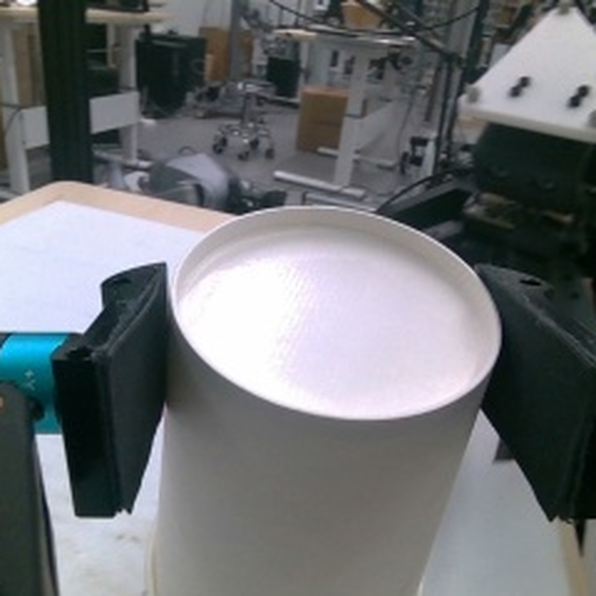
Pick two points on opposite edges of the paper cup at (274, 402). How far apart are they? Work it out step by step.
Real size ~ 5.0 cm
Opposite edges: (167, 395), (474, 417)
Size in the image = sqrt((474 - 167)**2 + (417 - 395)**2) = 308 px
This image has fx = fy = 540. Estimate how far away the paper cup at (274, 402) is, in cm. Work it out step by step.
Distance = focal length * real size / size in the image = 540 * 5.0 / 308 = 8.8 cm
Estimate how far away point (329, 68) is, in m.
4.51
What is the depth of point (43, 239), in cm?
51.8
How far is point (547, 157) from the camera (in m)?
0.20
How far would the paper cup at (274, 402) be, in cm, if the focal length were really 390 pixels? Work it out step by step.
Distance = focal length * real size / size in the image = 390 * 5.0 / 308 = 6.3 cm
